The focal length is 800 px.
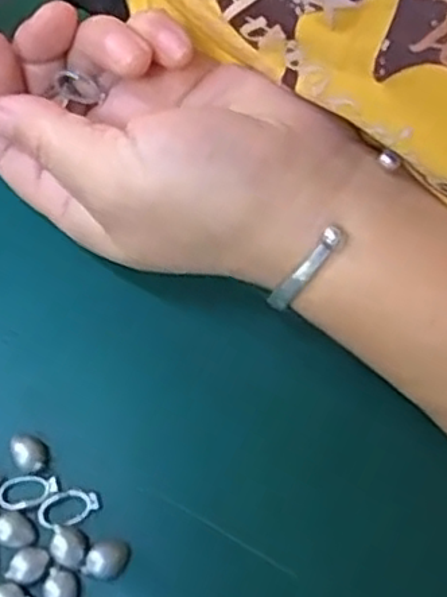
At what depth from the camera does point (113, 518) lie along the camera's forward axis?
239 mm

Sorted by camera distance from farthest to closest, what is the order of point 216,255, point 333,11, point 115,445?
point 115,445
point 216,255
point 333,11

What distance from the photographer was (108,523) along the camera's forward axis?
239 millimetres

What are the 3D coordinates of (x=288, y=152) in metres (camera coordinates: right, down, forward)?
(0.018, -0.040, 0.218)

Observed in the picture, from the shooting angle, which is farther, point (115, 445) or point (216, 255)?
point (115, 445)

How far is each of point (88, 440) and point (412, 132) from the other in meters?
0.131

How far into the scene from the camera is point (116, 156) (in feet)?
0.701

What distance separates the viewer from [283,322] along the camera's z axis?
250mm

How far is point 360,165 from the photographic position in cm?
22.7

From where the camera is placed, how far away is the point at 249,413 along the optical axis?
0.807ft

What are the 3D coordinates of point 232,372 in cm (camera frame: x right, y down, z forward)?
(0.3, 2.3, 24.9)

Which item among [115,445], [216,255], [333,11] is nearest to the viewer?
[333,11]

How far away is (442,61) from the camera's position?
18.5 cm

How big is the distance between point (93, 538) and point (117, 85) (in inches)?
5.50

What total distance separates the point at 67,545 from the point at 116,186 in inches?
4.11

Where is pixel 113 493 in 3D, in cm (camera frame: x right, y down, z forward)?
(-3.3, 5.8, 24.1)

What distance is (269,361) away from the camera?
24.9 centimetres

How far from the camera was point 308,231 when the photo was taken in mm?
215

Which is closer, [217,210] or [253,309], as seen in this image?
[217,210]

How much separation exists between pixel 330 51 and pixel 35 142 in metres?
0.088

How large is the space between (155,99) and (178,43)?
0.021 m
